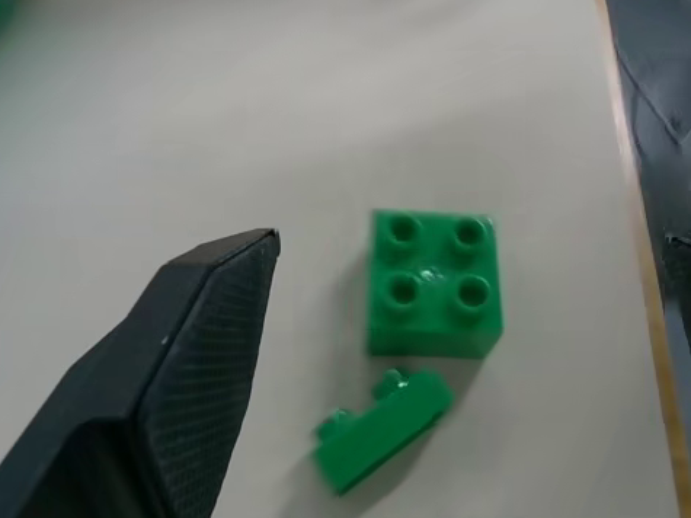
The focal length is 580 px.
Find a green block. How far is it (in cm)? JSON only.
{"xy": [434, 304], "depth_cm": 13.5}
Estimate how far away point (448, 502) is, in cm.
12.2
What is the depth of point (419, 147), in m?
0.17
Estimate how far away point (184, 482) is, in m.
0.06
